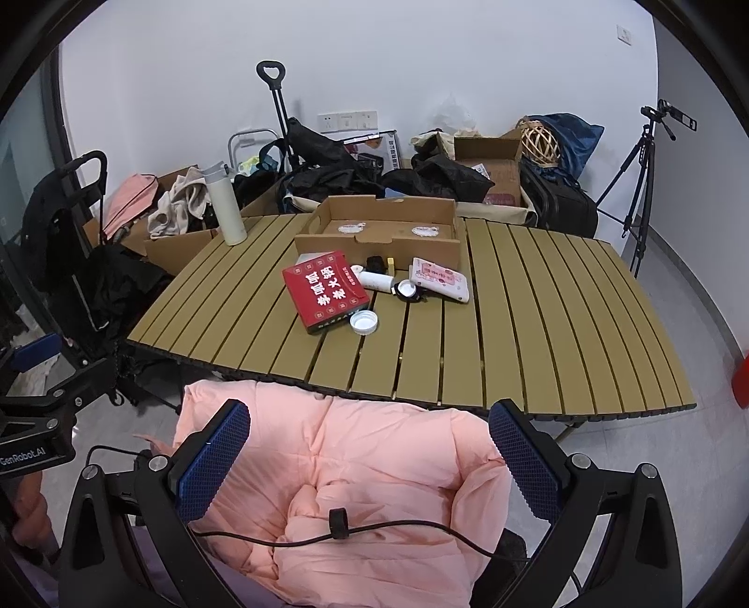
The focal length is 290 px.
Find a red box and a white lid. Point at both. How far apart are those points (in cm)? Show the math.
Red box: at (324, 291), depth ≈ 42.9 cm
White lid: at (364, 322), depth ≈ 43.3 cm
Gap in the image plane ≈ 7.5 cm
Depth gap = 43.3 − 42.9 = 0.4 cm
Distance = √(gap in the image plane² + depth gap²) = √(7.5² + 0.4²) = 7.5 cm
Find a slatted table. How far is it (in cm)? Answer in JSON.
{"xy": [539, 318], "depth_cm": 42.2}
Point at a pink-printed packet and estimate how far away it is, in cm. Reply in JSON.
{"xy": [440, 278], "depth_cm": 46.7}
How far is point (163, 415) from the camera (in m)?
0.840
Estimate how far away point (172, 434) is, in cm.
78.4
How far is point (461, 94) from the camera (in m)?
0.818
